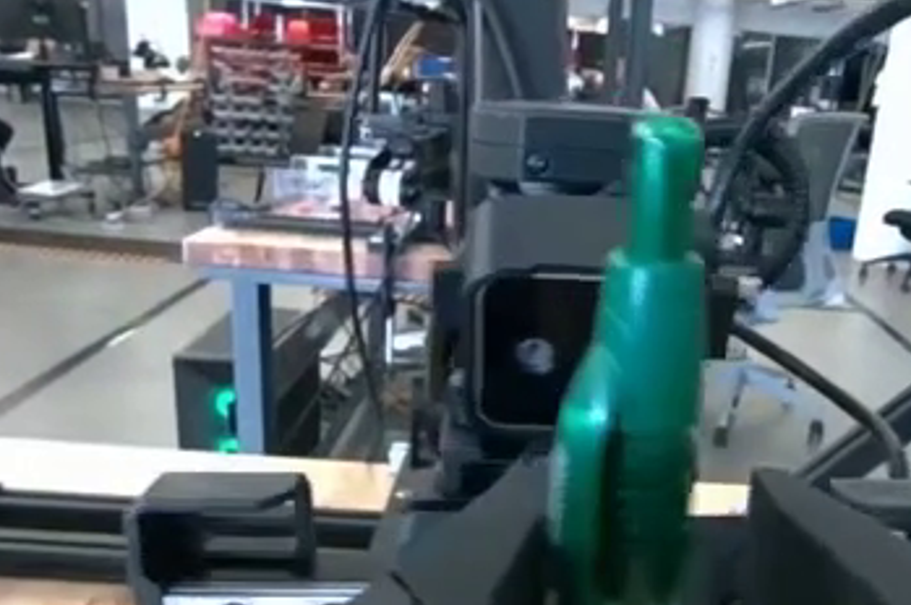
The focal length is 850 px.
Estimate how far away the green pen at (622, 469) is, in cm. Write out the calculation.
Real size ≈ 1.5 cm
Opposite edges: (552, 465), (692, 474)
Apparent size = √((692 - 552)² + (474 - 465)²) = 140 px
Distance = focal length · real size / apparent size = 850 · 1.5 / 140 = 9.1 cm
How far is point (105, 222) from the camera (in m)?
4.724
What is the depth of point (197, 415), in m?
1.979
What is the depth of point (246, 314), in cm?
152.1
